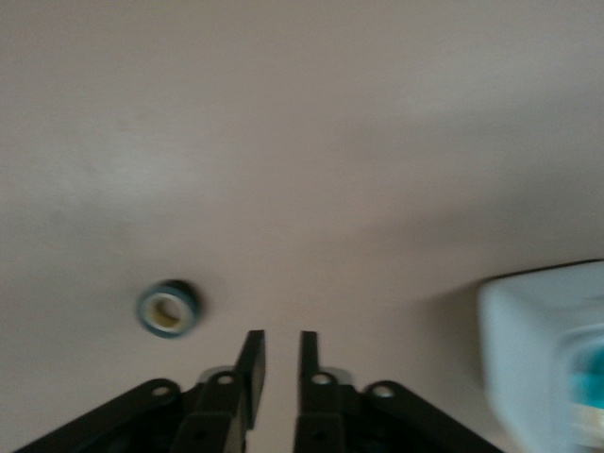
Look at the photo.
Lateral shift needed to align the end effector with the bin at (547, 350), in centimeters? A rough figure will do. 17 centimeters to the right, more or less.
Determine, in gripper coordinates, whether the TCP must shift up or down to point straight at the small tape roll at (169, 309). The gripper should go down.
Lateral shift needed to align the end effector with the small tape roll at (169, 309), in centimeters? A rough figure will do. 12 centimeters to the left, more or less.
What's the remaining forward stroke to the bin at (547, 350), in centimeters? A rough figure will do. Estimated 7 centimeters.
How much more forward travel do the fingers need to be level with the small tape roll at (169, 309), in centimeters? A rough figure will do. 18 centimeters ahead.
